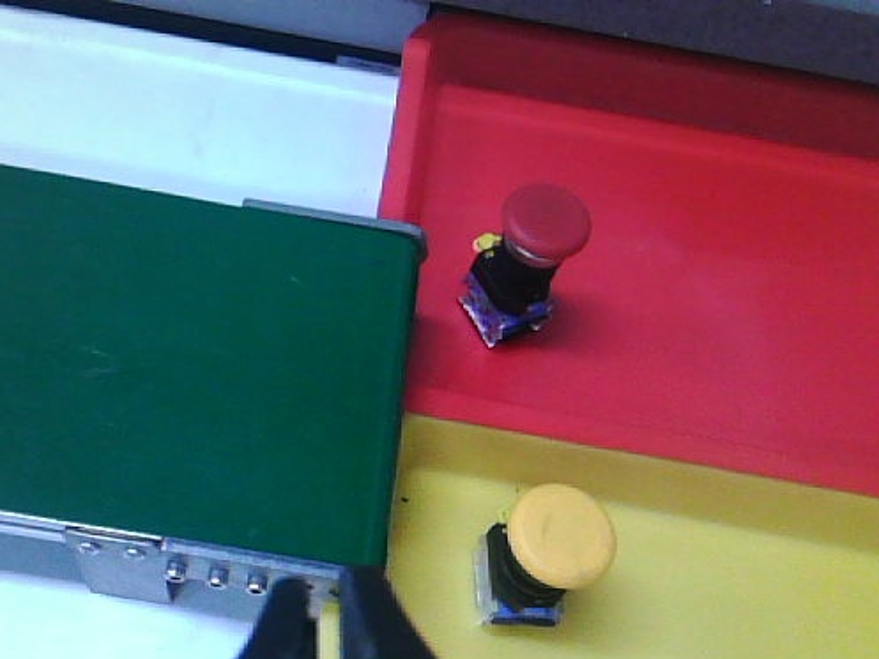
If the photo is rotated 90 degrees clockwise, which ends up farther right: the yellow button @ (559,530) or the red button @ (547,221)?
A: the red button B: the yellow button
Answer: A
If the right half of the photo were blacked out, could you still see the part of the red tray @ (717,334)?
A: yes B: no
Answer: B
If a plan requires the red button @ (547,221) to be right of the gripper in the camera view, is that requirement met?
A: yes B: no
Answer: A
